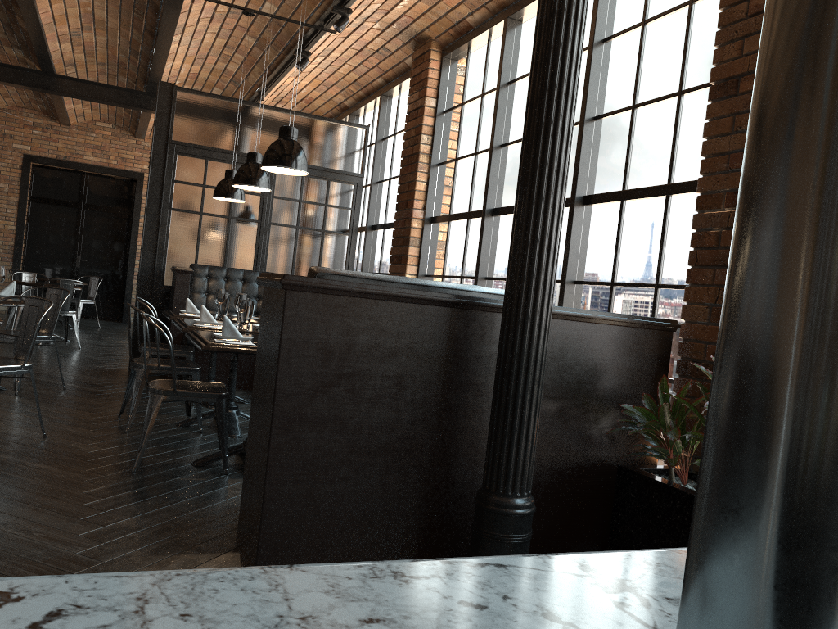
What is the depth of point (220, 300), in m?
6.49
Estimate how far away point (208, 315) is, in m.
5.23
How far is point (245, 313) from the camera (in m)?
6.40
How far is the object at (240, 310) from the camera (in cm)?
553.4
